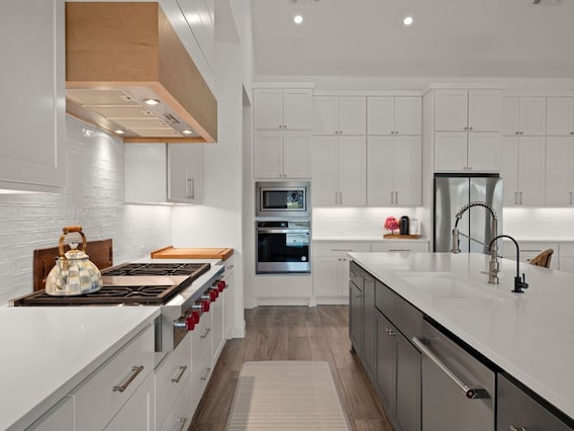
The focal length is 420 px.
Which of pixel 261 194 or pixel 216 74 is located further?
pixel 261 194

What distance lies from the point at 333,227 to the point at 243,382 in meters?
3.28

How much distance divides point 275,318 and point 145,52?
3.80 meters

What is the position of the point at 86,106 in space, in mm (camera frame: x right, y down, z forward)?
(-951, -515, 1994)

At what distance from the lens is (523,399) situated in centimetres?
102

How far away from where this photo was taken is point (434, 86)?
5.35 meters

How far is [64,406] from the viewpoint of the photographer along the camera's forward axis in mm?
958

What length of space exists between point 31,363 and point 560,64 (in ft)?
23.3

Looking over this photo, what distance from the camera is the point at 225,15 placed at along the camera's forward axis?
3568 mm

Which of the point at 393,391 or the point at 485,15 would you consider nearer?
the point at 393,391

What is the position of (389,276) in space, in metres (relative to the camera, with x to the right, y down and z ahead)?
(0.59, 0.35, 2.41)

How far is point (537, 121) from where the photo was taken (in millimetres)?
5757

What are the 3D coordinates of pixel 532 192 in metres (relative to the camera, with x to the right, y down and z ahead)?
(3.38, -0.31, 5.78)

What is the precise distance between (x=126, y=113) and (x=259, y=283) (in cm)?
359

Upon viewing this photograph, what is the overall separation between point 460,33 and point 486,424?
5490mm

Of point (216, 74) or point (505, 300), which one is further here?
point (216, 74)

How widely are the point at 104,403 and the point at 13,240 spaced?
969 mm

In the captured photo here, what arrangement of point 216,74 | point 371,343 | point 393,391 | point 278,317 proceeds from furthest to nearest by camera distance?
point 278,317, point 216,74, point 371,343, point 393,391

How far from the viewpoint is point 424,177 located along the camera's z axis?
555 cm

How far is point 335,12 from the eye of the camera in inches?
205

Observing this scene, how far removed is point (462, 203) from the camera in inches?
208

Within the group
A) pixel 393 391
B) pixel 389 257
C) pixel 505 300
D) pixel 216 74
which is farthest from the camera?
pixel 216 74

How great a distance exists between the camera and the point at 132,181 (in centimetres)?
296
